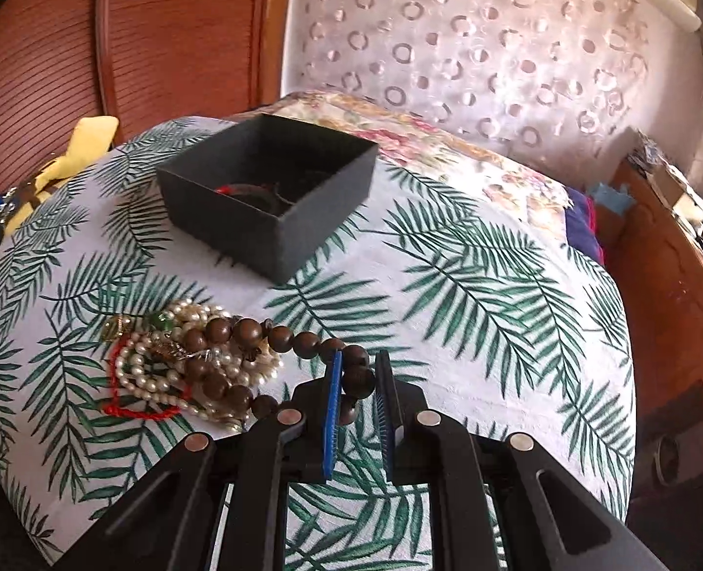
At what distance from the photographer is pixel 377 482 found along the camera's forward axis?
0.127 metres

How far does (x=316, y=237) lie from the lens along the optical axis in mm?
207

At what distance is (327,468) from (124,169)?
40.7cm

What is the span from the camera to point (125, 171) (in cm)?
27.9

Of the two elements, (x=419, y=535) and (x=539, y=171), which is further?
(x=539, y=171)

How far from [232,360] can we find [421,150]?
1.108 m

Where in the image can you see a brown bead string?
[243, 346]

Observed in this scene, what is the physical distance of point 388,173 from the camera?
0.310 metres

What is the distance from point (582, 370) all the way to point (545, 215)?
0.931 meters

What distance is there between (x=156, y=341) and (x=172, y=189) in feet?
0.362

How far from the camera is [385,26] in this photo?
1.420 metres

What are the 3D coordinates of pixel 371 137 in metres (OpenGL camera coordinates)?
(0.075, 0.564, -1.055)

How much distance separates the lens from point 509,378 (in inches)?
6.70

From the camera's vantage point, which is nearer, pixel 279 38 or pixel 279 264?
pixel 279 264

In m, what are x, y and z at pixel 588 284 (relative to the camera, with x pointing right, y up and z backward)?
(0.245, 0.001, -0.241)

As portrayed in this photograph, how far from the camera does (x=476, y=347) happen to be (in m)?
0.184

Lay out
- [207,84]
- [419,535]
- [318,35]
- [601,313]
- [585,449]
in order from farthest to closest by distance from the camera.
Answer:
[318,35] → [207,84] → [601,313] → [585,449] → [419,535]

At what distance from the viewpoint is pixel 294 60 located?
1800mm
